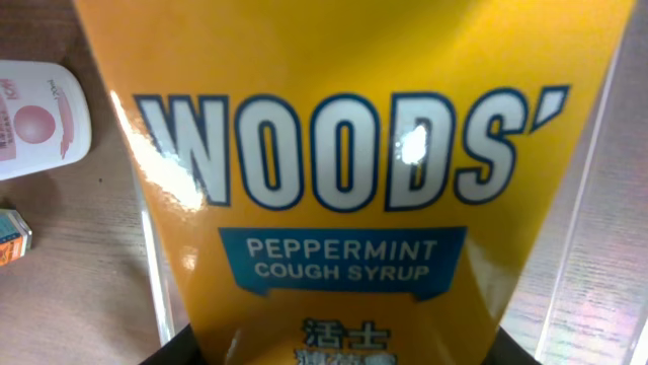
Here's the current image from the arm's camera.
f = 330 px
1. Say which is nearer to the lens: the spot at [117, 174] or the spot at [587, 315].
The spot at [587, 315].
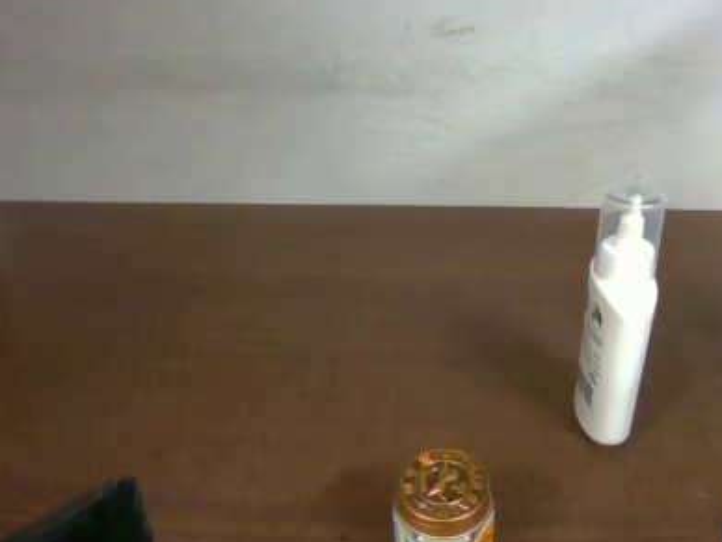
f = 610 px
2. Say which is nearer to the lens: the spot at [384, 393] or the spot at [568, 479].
The spot at [568, 479].
